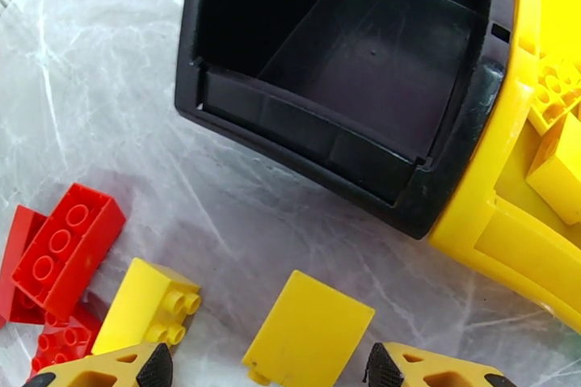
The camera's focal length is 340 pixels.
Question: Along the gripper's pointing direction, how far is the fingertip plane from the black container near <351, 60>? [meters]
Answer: roughly 0.127 meters

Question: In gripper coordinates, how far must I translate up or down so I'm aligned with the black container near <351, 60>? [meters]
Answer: 0.069 meters up

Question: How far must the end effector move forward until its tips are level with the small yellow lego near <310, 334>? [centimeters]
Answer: roughly 1.5 centimeters

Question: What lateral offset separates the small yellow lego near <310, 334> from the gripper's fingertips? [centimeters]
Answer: 1.3 centimeters right

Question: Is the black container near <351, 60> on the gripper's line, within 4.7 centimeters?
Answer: no

